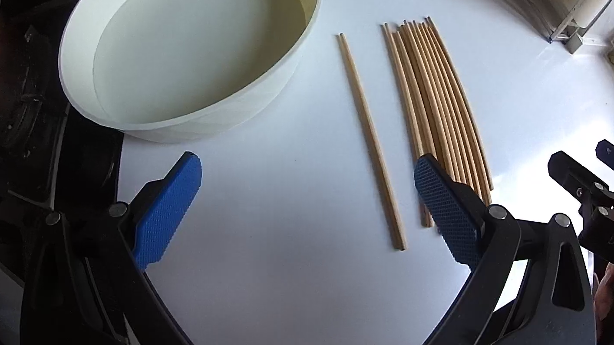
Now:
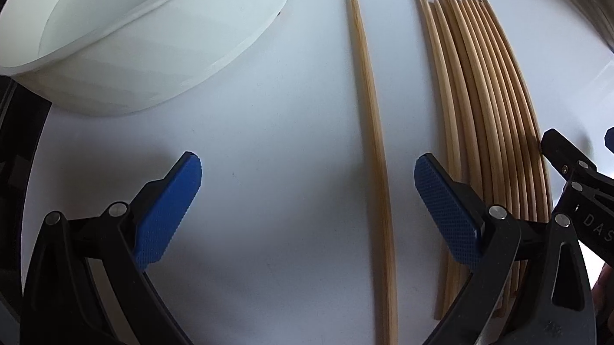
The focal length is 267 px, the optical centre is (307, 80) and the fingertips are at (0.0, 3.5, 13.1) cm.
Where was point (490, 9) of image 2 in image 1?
[436, 32]
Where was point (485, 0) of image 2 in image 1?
[432, 25]
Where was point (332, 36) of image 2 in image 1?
[334, 68]
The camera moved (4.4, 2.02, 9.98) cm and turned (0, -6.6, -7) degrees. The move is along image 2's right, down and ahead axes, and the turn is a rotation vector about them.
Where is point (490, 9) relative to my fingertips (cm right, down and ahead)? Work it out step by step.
In image 1: (436, 32)
Lens distortion: too large to triangulate
Depth by eye ≈ 17.8 cm
Right of the camera ≈ 15.2 cm
Down from the camera ≈ -5.9 cm
From the fingertips = (right, down, depth) - fingertips = (15.2, -5.9, 17.8) - (0.0, 3.5, 13.1) = (15.2, -9.4, 4.7) cm
If I closed now, would that point be between the fingertips? no
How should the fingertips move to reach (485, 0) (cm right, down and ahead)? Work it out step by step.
In image 1: (432, 25)
Lens distortion: too large to triangulate
Depth by eye ≈ 18.5 cm
Right of the camera ≈ 15.3 cm
Down from the camera ≈ -6.8 cm
From the fingertips = (right, down, depth) - fingertips = (15.3, -6.8, 18.5) - (0.0, 3.5, 13.1) = (15.3, -10.3, 5.4) cm
If I closed now, would that point be between the fingertips? no
